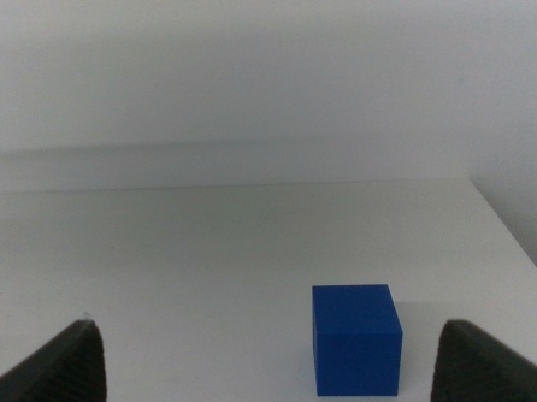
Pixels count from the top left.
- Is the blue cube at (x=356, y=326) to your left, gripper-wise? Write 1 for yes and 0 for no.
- 0
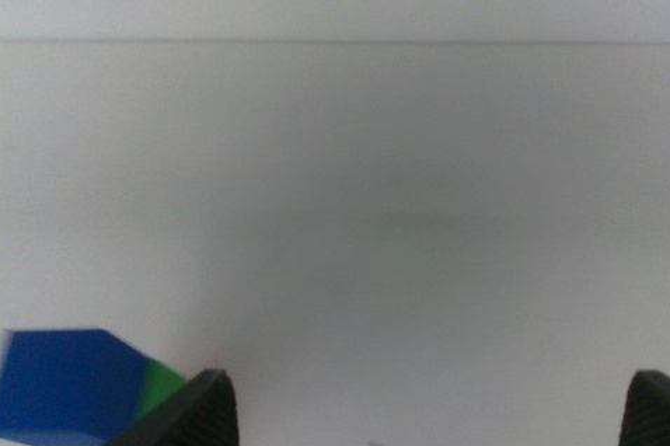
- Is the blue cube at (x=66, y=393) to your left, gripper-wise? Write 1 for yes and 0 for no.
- 1
